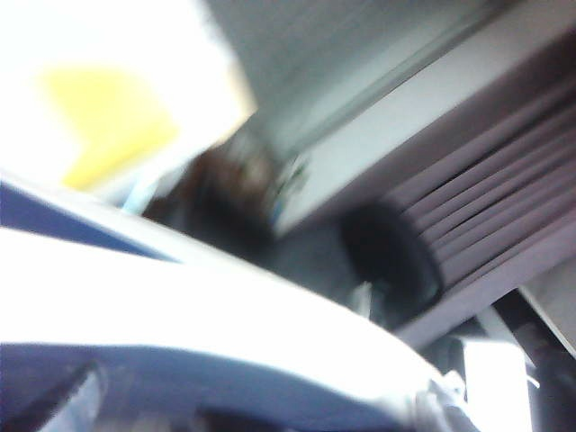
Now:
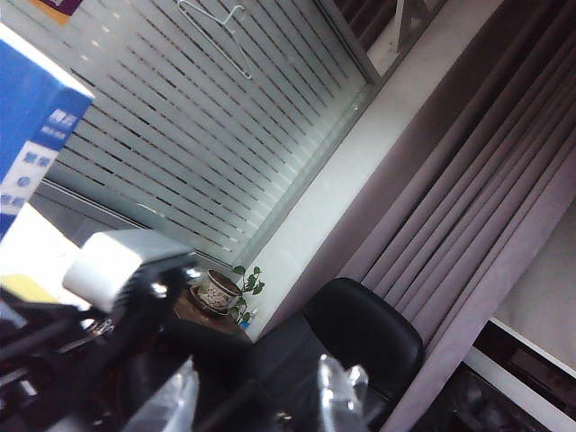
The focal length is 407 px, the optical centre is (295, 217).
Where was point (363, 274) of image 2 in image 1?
[406, 205]
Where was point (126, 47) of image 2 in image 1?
out of view
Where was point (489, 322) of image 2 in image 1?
[516, 290]
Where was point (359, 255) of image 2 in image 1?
[411, 185]
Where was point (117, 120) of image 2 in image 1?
out of view
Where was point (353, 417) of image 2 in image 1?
on the gripper
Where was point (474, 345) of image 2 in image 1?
[491, 306]
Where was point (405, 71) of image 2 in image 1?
[537, 2]
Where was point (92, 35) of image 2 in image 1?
out of view
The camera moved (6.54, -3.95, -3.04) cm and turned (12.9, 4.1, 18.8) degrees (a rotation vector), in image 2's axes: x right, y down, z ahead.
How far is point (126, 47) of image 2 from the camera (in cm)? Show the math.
Match in image 1: out of view, so can't triangulate
Estimated depth ≈ 109.6 cm
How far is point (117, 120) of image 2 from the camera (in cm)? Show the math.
Match in image 1: out of view, so can't triangulate
Estimated depth ≈ 116.9 cm
